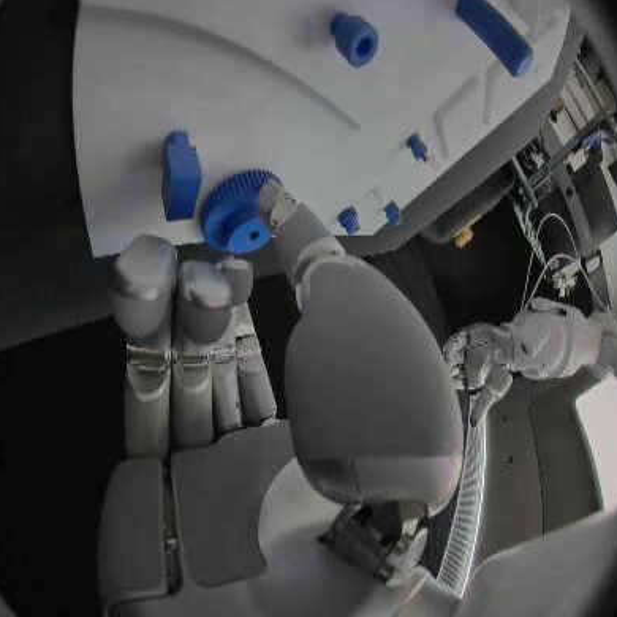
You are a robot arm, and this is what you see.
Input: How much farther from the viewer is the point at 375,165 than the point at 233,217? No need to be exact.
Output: 55 mm
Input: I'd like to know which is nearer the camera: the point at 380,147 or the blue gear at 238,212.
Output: the blue gear at 238,212
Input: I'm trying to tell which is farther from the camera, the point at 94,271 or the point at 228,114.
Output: the point at 94,271
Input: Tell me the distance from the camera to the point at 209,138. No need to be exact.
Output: 81 mm
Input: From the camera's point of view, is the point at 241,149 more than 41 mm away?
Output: yes
